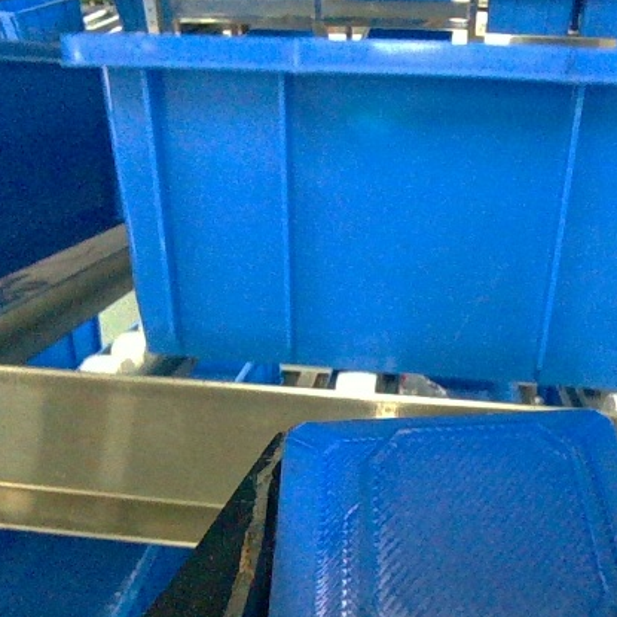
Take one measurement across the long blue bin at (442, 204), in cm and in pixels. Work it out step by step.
Physical span ≈ 16.6 cm
Endpoints: (435, 374), (449, 44)
Apparent span = √((449 − 435)² + (374 − 44)²) = 330 px
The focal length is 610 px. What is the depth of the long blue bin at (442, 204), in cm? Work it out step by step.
Distance = focal length × physical span / apparent span = 610 × 16.6 / 330 = 30.7 cm
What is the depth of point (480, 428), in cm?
7.8
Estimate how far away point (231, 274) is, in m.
0.320
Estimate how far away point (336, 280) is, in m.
0.315
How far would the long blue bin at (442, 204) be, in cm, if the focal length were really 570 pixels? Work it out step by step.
Distance = focal length × physical span / apparent span = 570 × 16.6 / 330 = 28.7 cm
